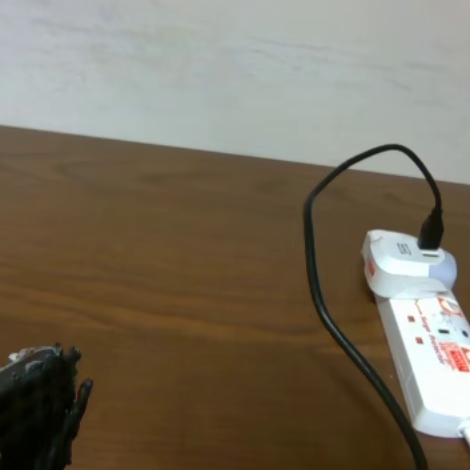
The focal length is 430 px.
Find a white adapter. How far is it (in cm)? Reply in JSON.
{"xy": [452, 390], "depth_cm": 27.2}
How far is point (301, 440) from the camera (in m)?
0.255
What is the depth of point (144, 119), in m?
0.588
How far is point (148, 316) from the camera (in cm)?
32.6
